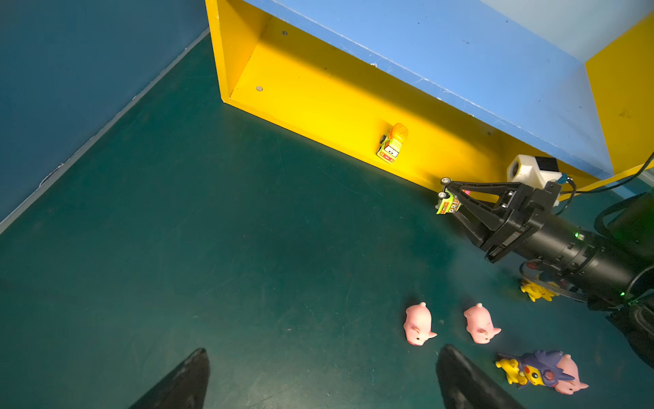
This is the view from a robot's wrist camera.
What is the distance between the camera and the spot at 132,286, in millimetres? 236 millimetres
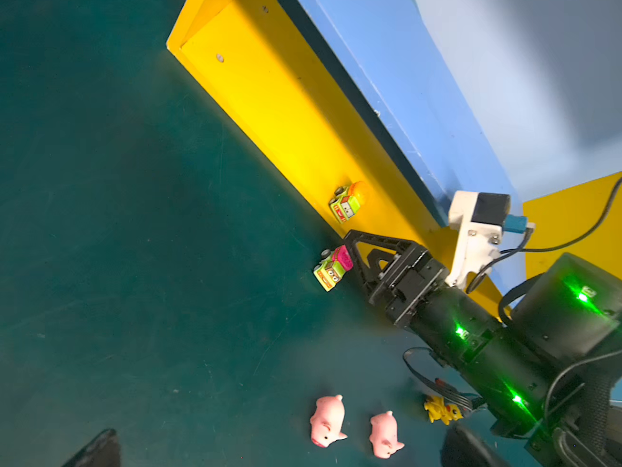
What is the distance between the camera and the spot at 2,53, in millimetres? 219 millimetres
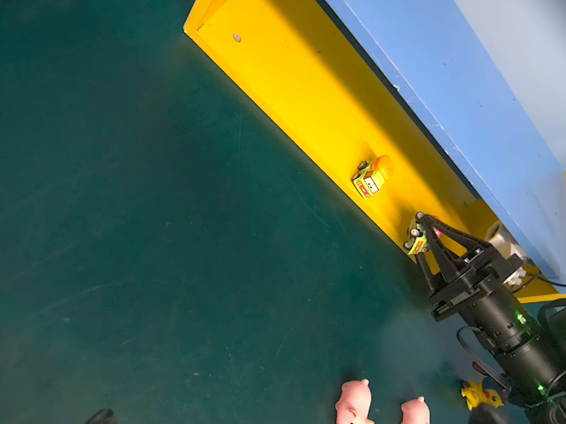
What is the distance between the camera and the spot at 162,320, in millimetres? 273 millimetres
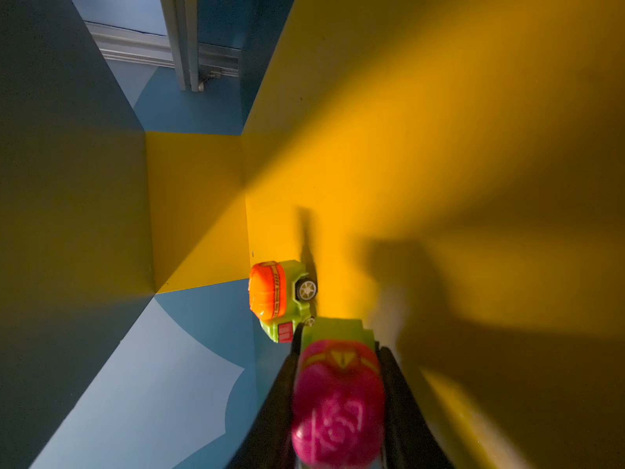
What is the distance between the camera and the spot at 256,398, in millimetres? 577 millimetres
